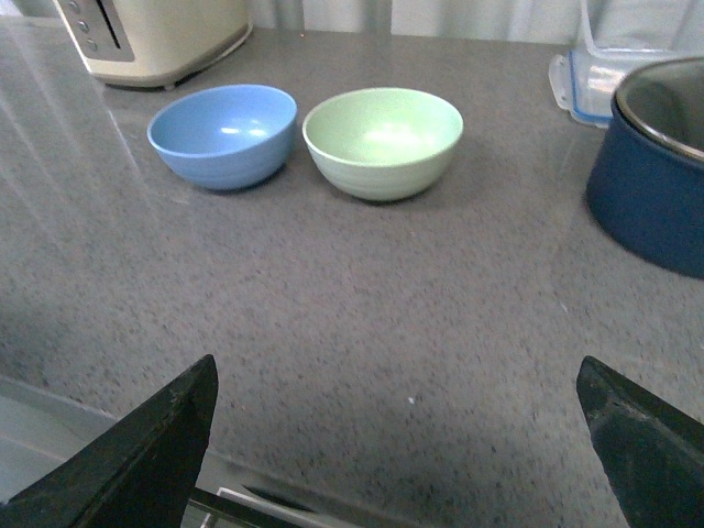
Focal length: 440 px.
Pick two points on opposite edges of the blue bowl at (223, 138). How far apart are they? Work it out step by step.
Real size ≈ 12.7 cm
Opposite edges: (147, 137), (294, 137)
Apparent size = 294 − 147 = 147 px
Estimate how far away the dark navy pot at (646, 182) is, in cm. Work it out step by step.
Real size ≈ 11.9 cm
Opposite edges: (645, 88), (645, 257)
Apparent size = 257 − 88 = 169 px
Depth = focal length × real size ÷ apparent size = 440 × 11.9 ÷ 169 = 31.0 cm
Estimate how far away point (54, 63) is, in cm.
68.6
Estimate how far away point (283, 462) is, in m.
0.227
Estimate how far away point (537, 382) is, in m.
0.251
